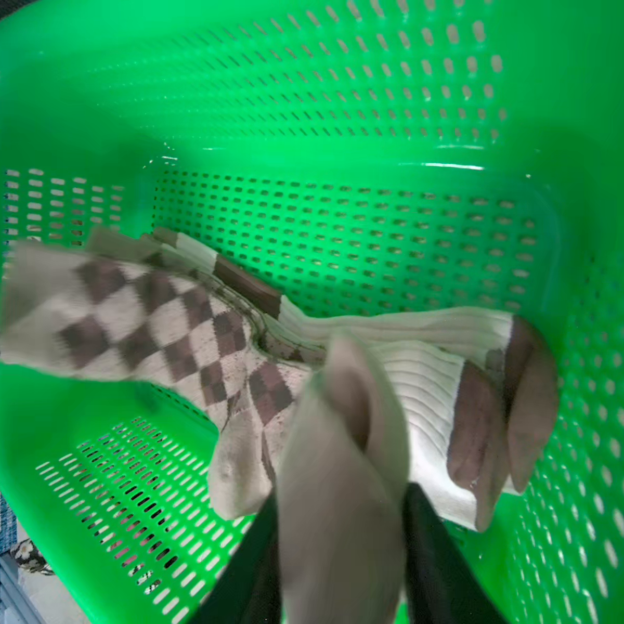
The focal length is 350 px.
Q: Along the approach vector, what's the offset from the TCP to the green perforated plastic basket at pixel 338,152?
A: approximately 14.4 cm
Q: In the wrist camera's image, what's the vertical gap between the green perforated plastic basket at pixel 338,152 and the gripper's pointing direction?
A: 7.4 cm up
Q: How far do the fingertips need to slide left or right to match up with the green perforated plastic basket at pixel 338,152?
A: 0.5 cm left
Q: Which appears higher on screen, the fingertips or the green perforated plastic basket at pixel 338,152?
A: the green perforated plastic basket at pixel 338,152
